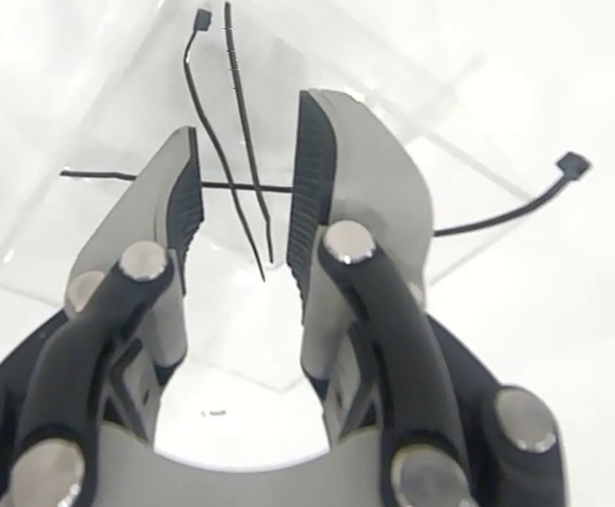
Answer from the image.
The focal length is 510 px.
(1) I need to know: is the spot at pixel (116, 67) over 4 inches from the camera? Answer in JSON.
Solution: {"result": true}
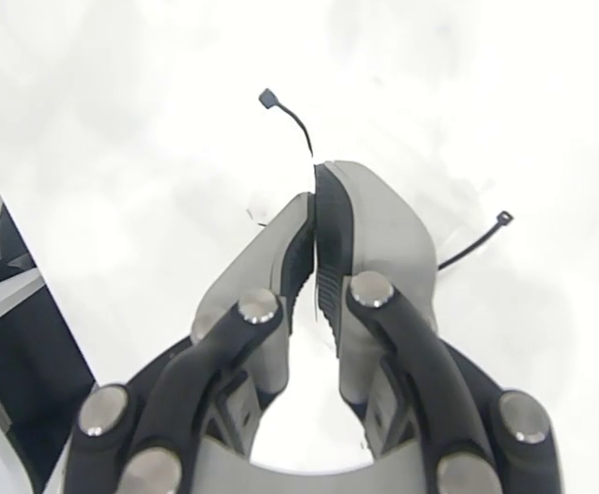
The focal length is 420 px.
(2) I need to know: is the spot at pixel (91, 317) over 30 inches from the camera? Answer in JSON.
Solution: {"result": false}
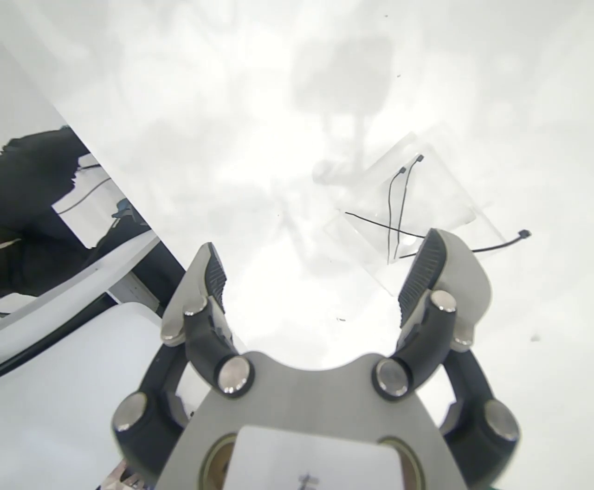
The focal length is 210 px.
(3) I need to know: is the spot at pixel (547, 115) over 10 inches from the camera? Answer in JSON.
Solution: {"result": false}
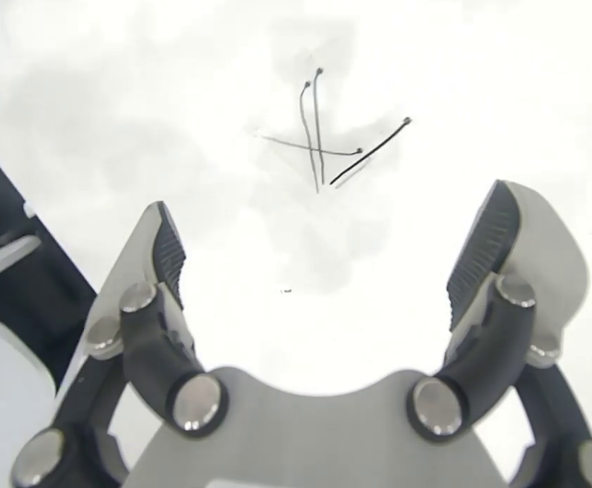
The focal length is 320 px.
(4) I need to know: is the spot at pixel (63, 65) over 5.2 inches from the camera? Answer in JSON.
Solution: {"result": true}
